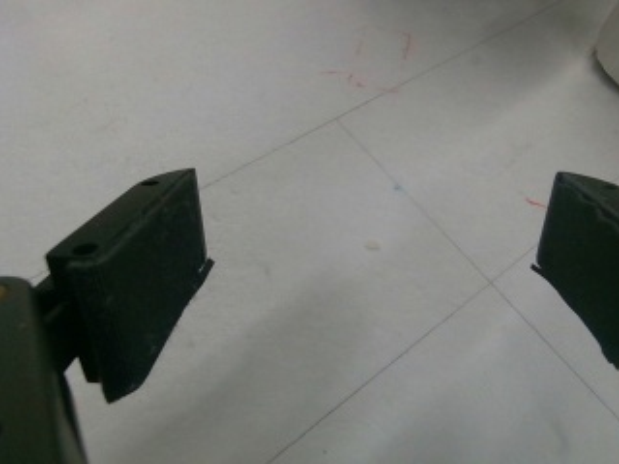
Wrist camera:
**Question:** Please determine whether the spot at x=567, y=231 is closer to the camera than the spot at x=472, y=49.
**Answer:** yep

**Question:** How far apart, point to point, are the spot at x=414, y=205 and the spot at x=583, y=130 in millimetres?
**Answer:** Best guess: 91 mm.

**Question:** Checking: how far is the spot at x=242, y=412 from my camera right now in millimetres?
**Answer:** I'd say 125 mm.

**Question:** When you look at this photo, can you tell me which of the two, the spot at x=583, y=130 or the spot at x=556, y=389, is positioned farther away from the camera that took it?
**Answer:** The spot at x=583, y=130.

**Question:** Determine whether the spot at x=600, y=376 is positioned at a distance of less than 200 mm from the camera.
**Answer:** yep

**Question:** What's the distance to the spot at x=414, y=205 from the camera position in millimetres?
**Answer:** About 159 mm.

